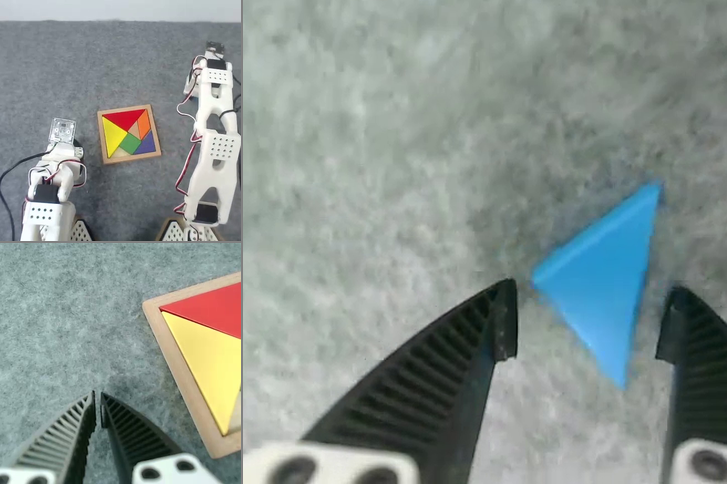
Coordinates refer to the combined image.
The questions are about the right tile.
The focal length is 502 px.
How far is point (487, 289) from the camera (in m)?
0.113
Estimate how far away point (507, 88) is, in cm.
10.4
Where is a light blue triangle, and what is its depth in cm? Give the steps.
Position in the image: (602, 279)
Edges: (537, 265), (644, 285)
Span in pixels = sqrt((644 - 537)^2 + (285 - 265)^2) = 109 px
Actual span ≈ 2.4 cm
Distance = focal length * actual span / span in pixels = 502 * 2.4 / 109 = 11.1 cm
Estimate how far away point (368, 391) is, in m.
0.087
